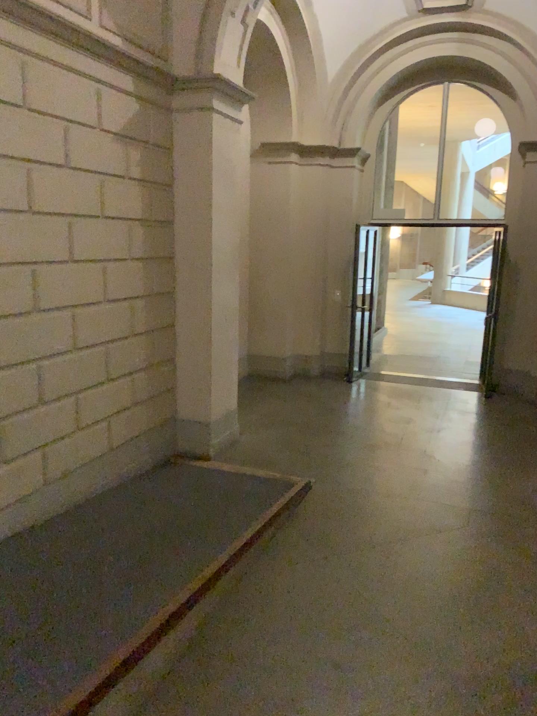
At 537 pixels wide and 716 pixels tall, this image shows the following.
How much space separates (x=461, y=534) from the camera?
3.97 m

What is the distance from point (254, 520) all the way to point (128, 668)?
5.11 ft

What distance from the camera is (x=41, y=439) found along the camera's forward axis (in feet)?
11.9

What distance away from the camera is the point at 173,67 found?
14.7 feet

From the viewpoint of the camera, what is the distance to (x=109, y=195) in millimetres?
4039

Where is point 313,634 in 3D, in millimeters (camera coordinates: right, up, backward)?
(214, -1372, -2926)

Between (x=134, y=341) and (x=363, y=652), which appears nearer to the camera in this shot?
(x=363, y=652)

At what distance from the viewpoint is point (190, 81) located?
456 centimetres

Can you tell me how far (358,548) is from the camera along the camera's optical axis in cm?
376

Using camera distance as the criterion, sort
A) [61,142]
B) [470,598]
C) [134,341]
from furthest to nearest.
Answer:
1. [134,341]
2. [61,142]
3. [470,598]

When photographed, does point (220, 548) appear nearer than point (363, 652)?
No

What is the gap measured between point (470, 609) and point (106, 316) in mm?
2901

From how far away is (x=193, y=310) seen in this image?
4.93 metres

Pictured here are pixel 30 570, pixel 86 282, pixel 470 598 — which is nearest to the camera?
pixel 30 570

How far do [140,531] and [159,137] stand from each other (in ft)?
9.62

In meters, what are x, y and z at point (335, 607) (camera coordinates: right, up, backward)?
(0.35, -1.33, -3.15)

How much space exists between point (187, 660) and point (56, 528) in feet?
4.29

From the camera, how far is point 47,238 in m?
3.50

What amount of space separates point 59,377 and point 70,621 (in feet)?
5.15

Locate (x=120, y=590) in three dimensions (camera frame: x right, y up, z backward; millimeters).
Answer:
(-728, -1142, -2902)

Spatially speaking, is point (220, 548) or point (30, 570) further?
point (220, 548)

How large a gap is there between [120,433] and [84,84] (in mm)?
2390

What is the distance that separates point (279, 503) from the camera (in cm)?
411
